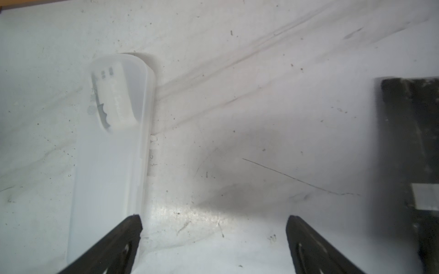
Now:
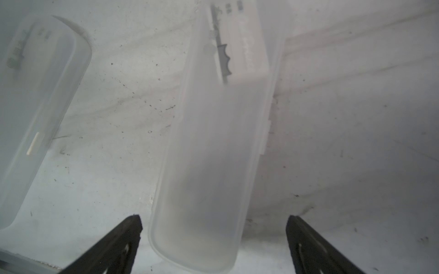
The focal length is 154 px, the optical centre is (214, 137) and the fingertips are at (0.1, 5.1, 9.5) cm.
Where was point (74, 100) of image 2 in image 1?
[14, 157]
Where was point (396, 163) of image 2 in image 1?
[246, 176]
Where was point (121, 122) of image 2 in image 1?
[48, 170]
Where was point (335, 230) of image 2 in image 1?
[208, 238]
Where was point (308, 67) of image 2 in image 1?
[174, 108]
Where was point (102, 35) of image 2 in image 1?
[28, 102]
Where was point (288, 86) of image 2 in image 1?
[164, 125]
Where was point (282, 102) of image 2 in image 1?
[160, 138]
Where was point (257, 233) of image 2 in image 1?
[153, 247]
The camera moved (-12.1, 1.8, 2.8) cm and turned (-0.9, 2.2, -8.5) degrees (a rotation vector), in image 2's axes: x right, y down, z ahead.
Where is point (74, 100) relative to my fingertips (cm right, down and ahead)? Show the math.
Match in image 1: (14, 157)
Lens distortion: small
Corrected for the turn = (14, 157) rotated by (0.9, -2.2, 8.5) degrees = (-3, 124)
Shift in x = -3 - 74 = -77 px
Pixels from centre = -3 - 214 = -217 px
Depth = (focal length * move right - pixels from centre * move ahead) / shift = (154 * (-12.1) - (-217) * 2.8) / (-77) = (-1863.4 - (-607.6)) / (-77) = -1255.8 / (-77) = 16.3 cm
Right of the camera ~ -14.9 cm
Down from the camera ~ -3.6 cm
Offset = (right, down, depth) - fingertips = (-14.9, -3.6, 16.3) - (0.1, 5.1, 9.5) = (-15.0, -8.7, 6.8) cm
Between the fingers? no
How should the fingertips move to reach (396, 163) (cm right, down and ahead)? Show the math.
Match in image 1: (246, 176)
Lens distortion: small
Corrected for the turn = (246, 176) rotated by (0.9, -2.2, 8.5) degrees = (234, 177)
Shift in x = 234 - 396 = -162 px
Pixels from centre = 234 - 214 = 20 px
Depth = (focal length * move right - pixels from centre * move ahead) / shift = (154 * (-12.1) - 20 * 2.8) / (-162) = (-1863.4 - 56) / (-162) = -1919.4 / (-162) = 11.8 cm
Right of the camera = (x - centre x) * depth / focal length = (396 - 214) * 11.8 / 154 = 13.9 cm
Down from the camera = (y - centre y) * depth / focal length = (163 - 137) * 11.8 / 154 = 2.0 cm
Offset = (right, down, depth) - fingertips = (13.9, 2.0, 11.8) - (0.1, 5.1, 9.5) = (13.8, -3.1, 2.3) cm
Between the fingers? no
